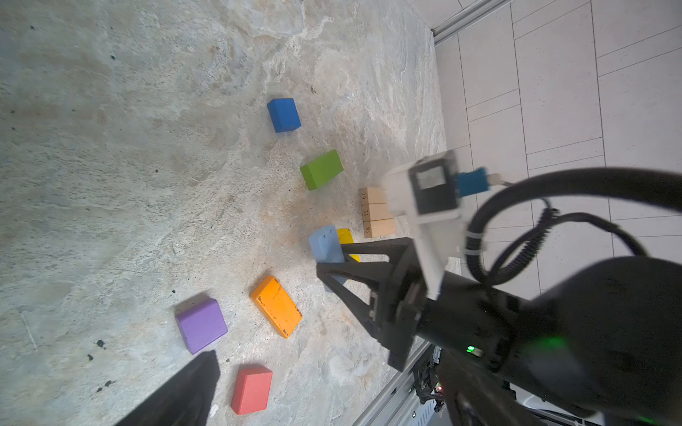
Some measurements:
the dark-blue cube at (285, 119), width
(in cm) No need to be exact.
3 cm.
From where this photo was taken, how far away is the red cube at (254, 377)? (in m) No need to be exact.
0.22 m.
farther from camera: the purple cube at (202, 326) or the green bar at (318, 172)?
The green bar.
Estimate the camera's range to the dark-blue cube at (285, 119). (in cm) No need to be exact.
27 cm.
